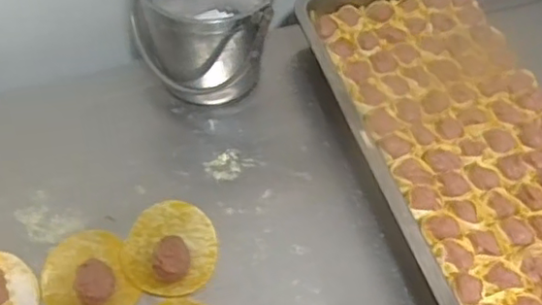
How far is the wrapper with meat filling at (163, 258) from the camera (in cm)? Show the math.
Opposite edges: (171, 199), (171, 297)
Real size: about 8.3 cm
Size in the image = 297 - 199 = 98 px
Focal length: about 630 px
Depth = focal length * real size / size in the image = 630 * 8.3 / 98 = 53.4 cm
